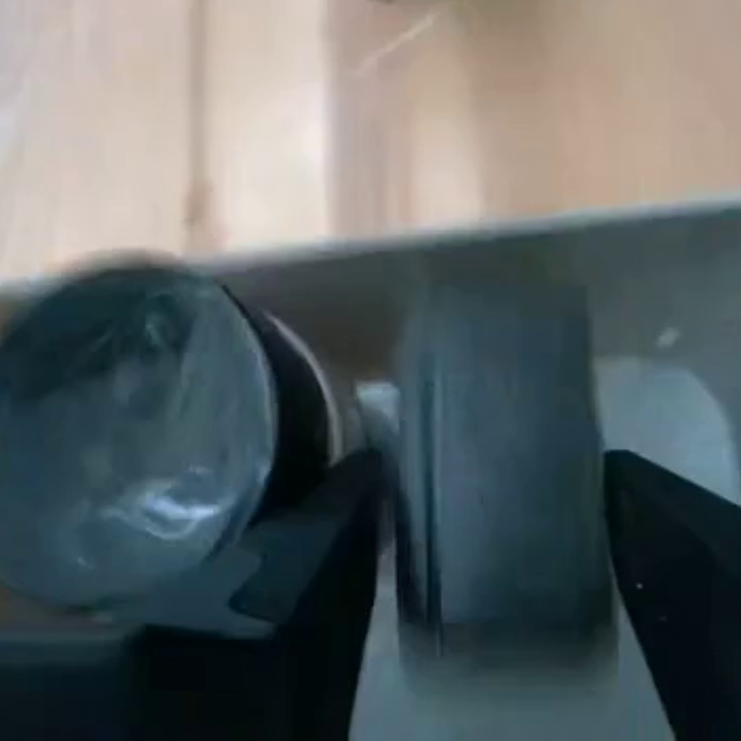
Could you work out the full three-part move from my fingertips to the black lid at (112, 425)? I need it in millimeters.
49 mm to the left, 19 mm up and 19 mm back, relative to the hand.
